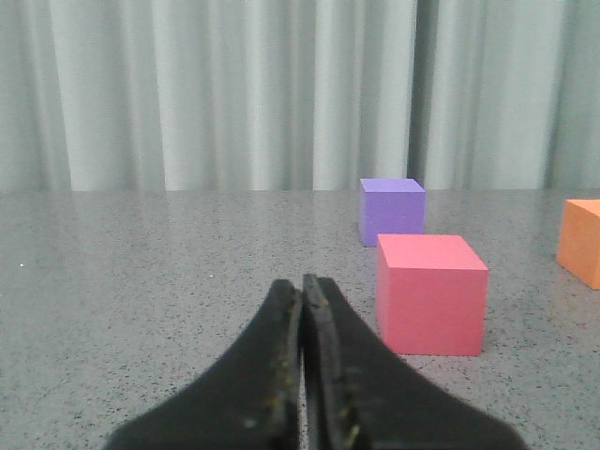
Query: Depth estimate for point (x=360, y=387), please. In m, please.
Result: 0.069m.
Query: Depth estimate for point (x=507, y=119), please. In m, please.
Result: 0.707m.
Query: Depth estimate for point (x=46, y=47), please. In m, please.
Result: 0.673m.
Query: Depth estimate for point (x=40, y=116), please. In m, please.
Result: 0.713m.
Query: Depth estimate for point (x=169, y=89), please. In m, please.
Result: 0.676m.
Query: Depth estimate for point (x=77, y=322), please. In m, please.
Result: 0.339m.
